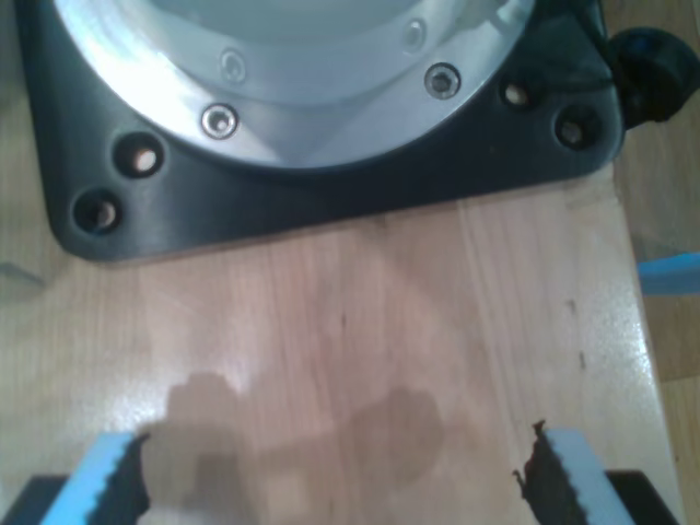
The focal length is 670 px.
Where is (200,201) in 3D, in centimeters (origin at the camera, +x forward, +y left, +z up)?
(17.0, 3.8, 1.7)

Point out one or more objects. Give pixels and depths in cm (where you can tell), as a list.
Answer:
- brushed metal ring [305,119]
- matt black plastic base plate [328,201]: 15.9 cm

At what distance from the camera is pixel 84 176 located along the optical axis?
16.8cm

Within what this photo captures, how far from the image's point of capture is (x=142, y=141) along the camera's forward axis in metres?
0.172

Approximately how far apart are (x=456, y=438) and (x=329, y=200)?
0.070 meters

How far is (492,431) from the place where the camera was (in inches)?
6.82

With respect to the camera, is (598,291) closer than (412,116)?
No

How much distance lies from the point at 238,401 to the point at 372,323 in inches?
1.56

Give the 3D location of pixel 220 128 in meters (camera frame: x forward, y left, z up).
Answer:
(0.154, 0.030, 0.032)

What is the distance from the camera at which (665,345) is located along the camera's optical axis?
943 millimetres

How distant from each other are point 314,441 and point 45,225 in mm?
88

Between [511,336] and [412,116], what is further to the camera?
[511,336]

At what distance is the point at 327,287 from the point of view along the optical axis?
173 mm

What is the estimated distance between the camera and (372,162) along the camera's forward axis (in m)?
0.157

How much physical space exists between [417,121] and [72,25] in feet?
0.271

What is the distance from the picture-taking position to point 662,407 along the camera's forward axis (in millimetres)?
176

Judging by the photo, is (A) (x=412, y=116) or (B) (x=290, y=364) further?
(B) (x=290, y=364)

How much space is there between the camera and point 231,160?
0.158m
